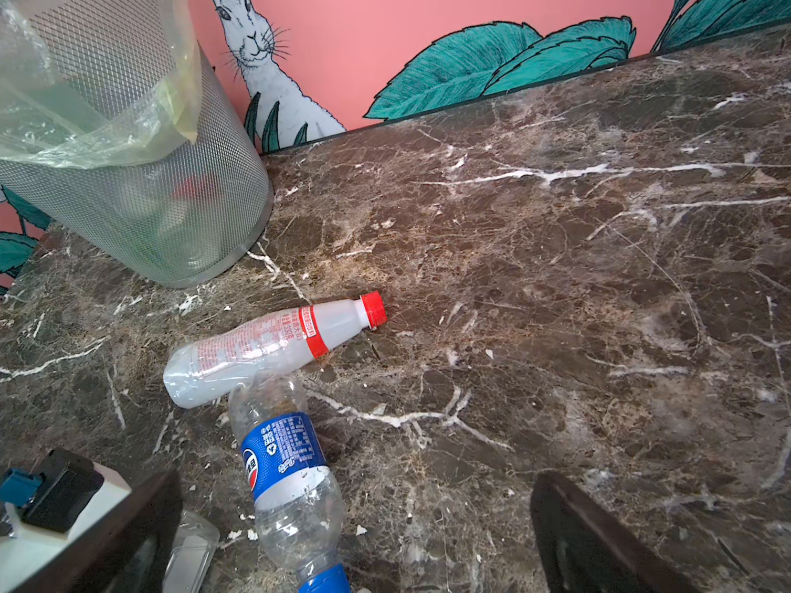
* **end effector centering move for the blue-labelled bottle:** left by 3.6 cm, down by 13.1 cm
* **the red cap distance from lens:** 32.2 cm
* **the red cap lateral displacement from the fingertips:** right by 2.2 cm
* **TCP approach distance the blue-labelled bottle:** 9.2 cm
